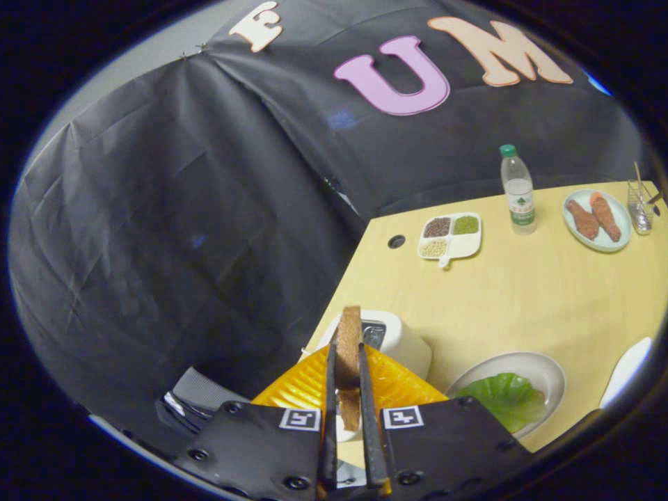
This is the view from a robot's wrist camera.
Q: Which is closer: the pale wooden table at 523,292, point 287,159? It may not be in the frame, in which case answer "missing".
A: the pale wooden table at 523,292
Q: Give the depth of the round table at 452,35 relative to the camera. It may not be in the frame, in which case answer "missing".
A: missing
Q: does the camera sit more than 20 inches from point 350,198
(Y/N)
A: Y
